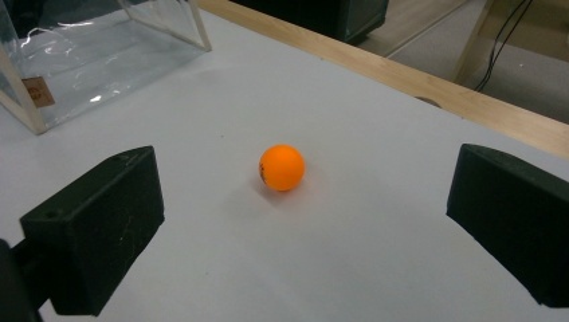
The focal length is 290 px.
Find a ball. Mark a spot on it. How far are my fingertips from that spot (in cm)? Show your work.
Where the fingertips would meet: at (307, 177), depth ~ 11.2 cm
Ball: at (282, 167), depth ~ 24.0 cm
Forward = object depth - fingertip depth = 24.0 - 11.2 = 12.8 cm
Right of the fingertips ~ -1.0 cm
Down from the fingertips ~ -0.1 cm
Straight-line distance = sqrt(forward**2 + right**2 + down**2) = sqrt(12.8**2 + (-1.0)**2 + (-0.1)**2) = 12.8 cm
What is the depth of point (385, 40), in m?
2.045
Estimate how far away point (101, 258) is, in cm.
6.2
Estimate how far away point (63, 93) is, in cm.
37.1
